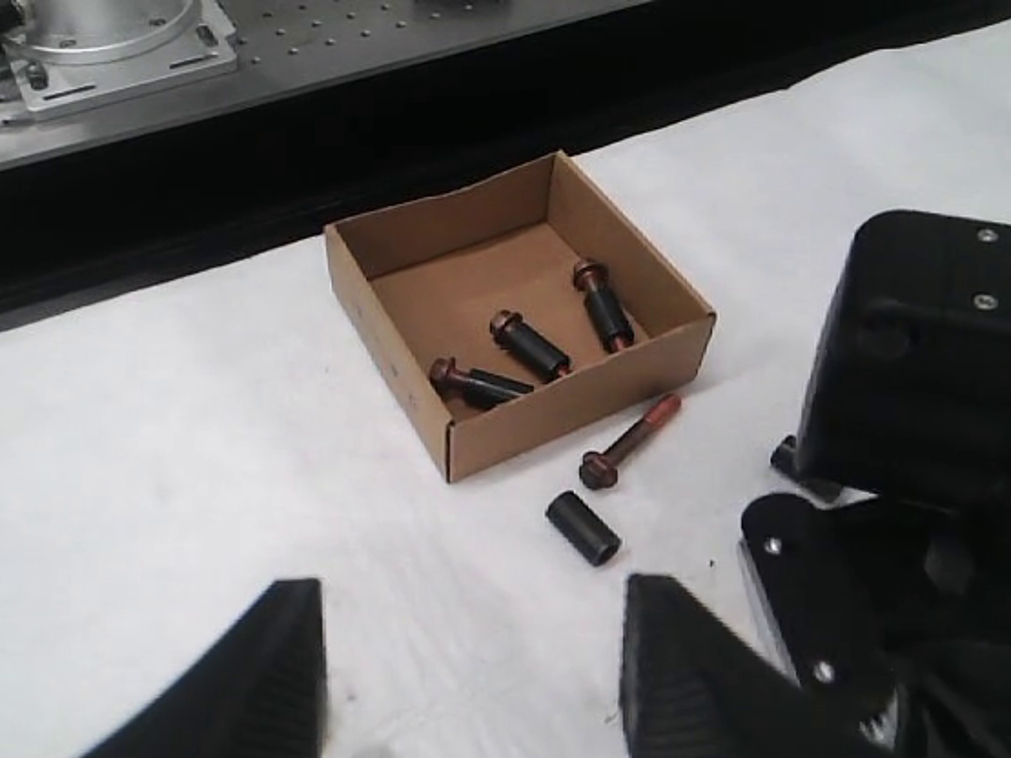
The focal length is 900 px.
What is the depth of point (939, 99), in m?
0.641
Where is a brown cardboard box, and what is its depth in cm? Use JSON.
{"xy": [580, 390], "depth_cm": 43.1}
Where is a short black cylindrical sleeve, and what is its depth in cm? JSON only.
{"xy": [583, 525], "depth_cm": 40.7}
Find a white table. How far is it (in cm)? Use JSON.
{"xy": [153, 512], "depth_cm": 42.7}
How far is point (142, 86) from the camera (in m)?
0.533
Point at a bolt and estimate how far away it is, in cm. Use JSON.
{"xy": [629, 443], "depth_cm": 44.1}
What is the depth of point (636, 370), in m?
0.442
